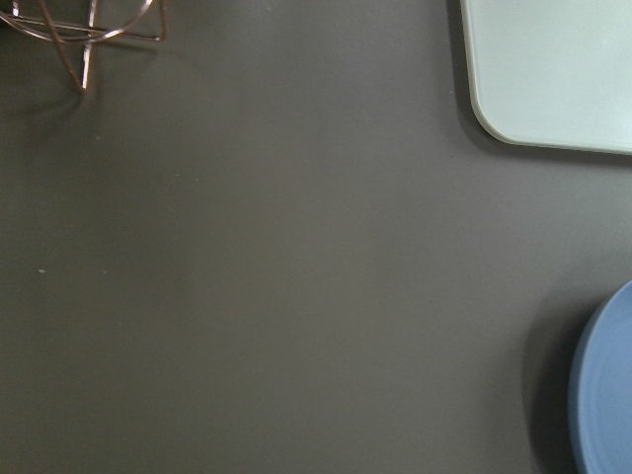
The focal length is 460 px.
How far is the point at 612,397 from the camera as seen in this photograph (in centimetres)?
34.2

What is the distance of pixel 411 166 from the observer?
333mm

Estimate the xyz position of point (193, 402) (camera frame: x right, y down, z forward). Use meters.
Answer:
(-0.071, 0.094, 0.265)

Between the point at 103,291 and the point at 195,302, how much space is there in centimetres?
5.1

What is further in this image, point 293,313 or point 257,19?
point 257,19

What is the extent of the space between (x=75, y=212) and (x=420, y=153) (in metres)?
0.232

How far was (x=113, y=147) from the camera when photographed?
278 mm

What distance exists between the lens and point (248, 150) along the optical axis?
0.987 ft

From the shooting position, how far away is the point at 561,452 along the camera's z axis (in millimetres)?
325

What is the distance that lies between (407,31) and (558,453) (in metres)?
0.330

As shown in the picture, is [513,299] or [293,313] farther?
[513,299]

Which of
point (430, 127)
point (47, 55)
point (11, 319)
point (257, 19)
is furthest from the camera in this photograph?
point (430, 127)

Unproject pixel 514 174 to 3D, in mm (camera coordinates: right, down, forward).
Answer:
(154, -51, 357)

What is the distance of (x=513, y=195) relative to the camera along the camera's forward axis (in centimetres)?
35.3

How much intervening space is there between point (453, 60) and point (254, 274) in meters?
0.231

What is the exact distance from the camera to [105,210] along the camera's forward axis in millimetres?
271

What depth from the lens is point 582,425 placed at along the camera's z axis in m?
0.311

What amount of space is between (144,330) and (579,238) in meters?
0.327

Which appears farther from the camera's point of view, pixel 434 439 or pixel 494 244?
pixel 494 244

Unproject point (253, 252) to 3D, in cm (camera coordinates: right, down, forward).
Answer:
(-4.0, 0.8, 29.0)

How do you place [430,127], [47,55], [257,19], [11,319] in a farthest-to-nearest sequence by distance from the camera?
[430,127] > [257,19] > [47,55] > [11,319]

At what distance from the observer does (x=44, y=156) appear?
10.50 inches

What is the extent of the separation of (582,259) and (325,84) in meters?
0.241
